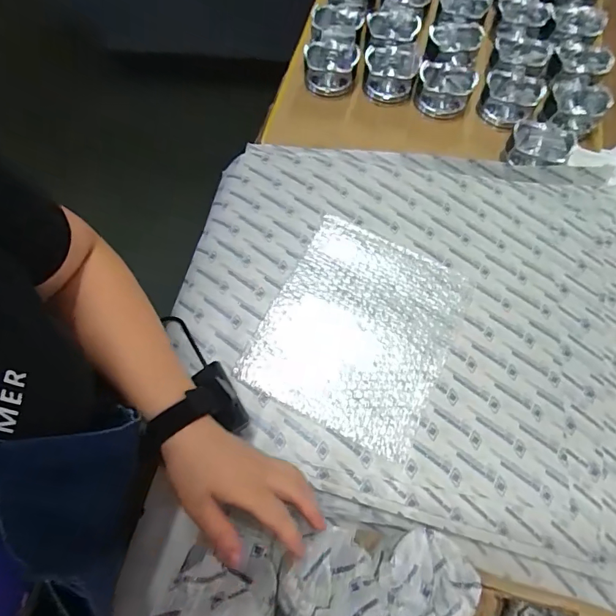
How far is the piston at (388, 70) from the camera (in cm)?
65.9
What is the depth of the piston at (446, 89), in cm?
64.0
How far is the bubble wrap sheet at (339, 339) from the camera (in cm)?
50.3
